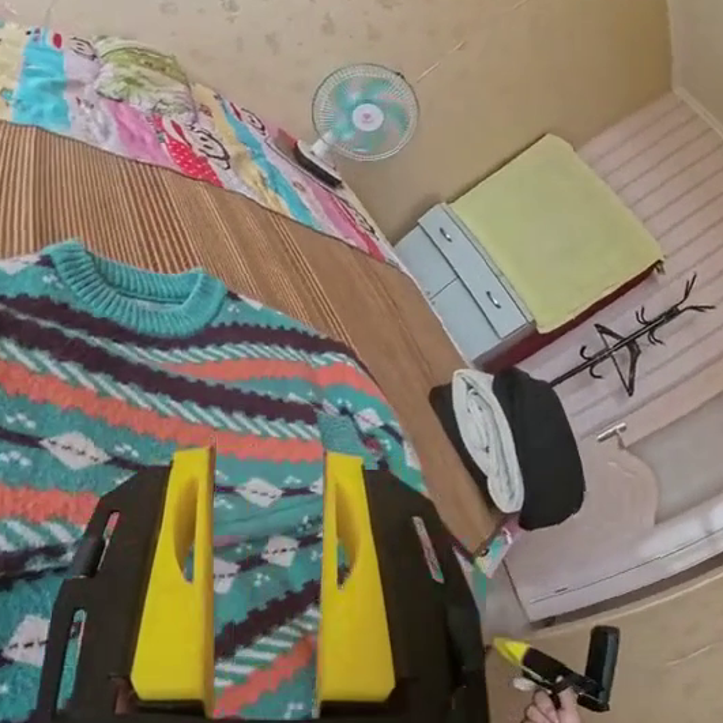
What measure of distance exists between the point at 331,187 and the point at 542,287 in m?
1.518

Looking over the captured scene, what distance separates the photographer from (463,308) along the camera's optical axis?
250.4cm

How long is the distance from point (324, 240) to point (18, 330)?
91.3 cm

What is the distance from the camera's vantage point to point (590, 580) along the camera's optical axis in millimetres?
2364

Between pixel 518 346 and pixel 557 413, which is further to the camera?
pixel 518 346

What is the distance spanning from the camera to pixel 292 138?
1.729 m

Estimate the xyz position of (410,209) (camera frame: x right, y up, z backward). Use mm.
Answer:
(367, 1064, -2660)

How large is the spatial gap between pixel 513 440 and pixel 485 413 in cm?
9.1

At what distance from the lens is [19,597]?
0.138 m

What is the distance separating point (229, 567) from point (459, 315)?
239.0 cm

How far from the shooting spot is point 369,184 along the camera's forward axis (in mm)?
2308

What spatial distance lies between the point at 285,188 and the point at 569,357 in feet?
7.318

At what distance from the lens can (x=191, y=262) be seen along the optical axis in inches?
21.69

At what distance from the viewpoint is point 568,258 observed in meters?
2.343

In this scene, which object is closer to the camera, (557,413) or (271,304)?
(271,304)

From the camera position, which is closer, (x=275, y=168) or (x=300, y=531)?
(x=300, y=531)

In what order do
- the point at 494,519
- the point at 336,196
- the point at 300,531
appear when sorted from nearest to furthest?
the point at 300,531 → the point at 494,519 → the point at 336,196

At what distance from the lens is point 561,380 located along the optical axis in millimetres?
2560

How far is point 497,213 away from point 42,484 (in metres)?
2.881

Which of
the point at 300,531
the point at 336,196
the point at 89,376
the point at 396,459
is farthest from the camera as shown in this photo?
the point at 336,196

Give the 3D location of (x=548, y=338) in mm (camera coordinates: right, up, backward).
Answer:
(1262, 204, -2528)

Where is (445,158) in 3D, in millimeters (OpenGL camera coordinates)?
(580, 1308, -2362)

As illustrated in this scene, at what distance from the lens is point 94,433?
237 millimetres
